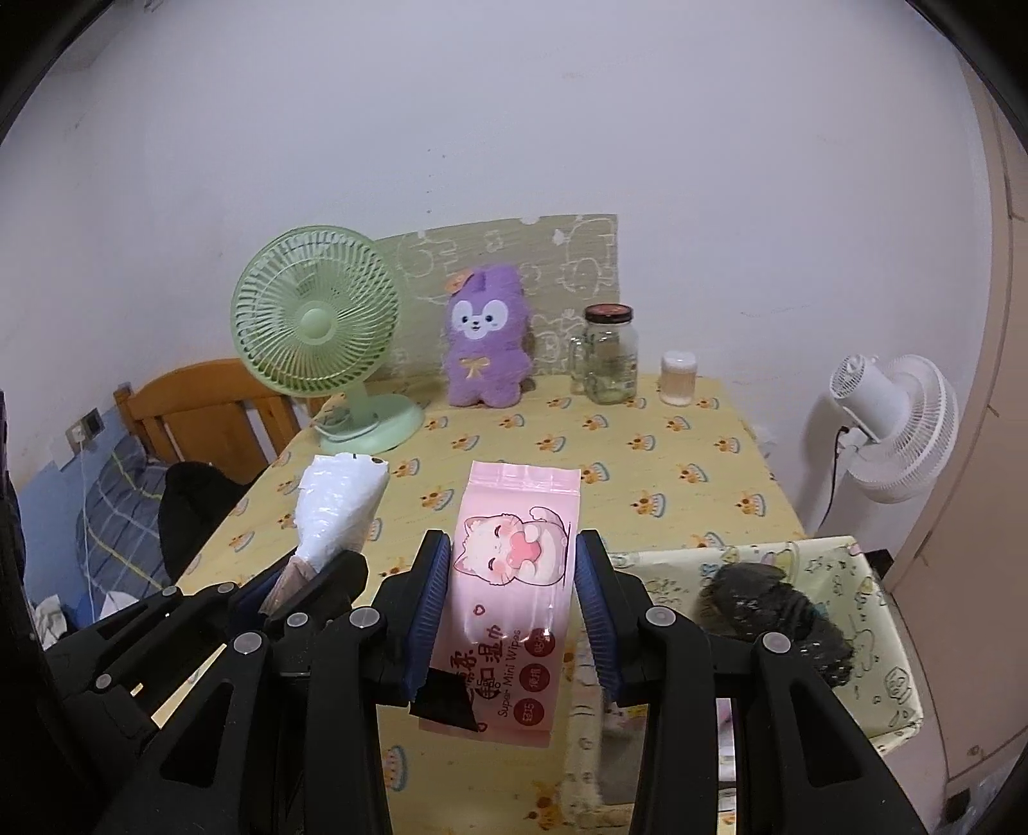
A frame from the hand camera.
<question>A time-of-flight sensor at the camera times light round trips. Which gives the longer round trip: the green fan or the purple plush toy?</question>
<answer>the purple plush toy</answer>
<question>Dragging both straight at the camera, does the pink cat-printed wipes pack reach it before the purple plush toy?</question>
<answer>yes</answer>
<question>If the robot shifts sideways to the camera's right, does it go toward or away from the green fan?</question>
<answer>away from</answer>
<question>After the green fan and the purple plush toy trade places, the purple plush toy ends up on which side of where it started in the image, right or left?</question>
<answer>left</answer>
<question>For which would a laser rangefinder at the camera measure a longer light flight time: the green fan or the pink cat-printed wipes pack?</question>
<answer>the green fan</answer>
